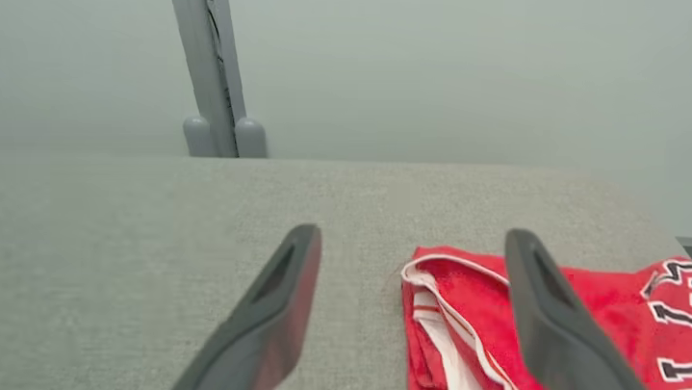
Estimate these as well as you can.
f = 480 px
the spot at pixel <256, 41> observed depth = 61.7 centimetres
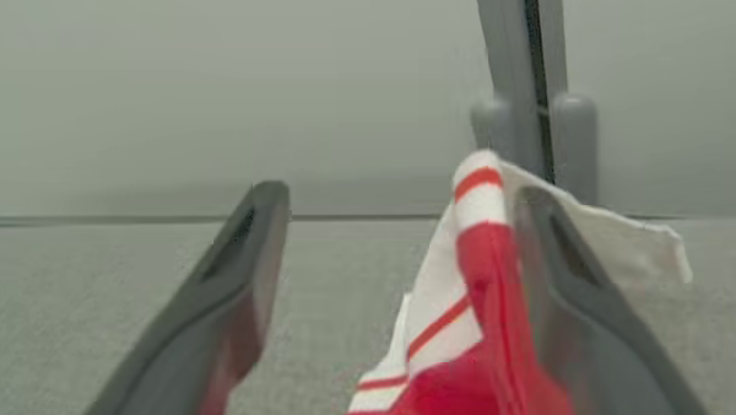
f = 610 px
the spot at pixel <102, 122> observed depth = 70.6 centimetres
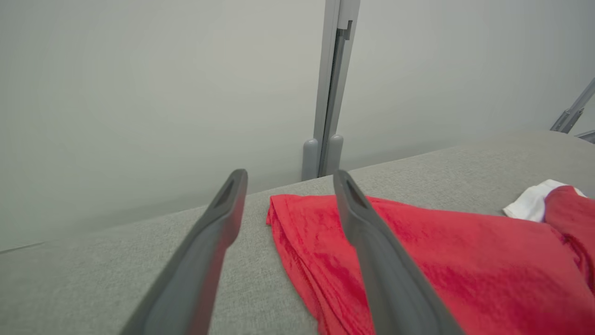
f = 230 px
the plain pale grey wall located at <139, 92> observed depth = 39.4 centimetres
